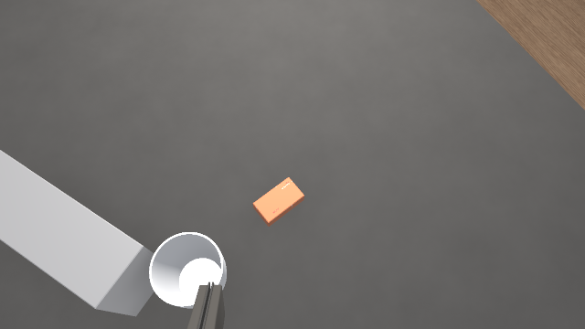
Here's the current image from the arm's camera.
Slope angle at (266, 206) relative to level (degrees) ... 0
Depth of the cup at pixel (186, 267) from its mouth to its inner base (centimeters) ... 7.6
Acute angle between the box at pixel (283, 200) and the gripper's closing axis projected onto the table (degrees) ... 37
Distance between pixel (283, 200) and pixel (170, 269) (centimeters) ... 14.0
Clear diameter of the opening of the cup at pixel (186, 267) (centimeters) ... 6.2
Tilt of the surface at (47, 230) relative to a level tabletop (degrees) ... 0
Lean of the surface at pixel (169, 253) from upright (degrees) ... 3
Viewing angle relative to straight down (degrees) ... 24
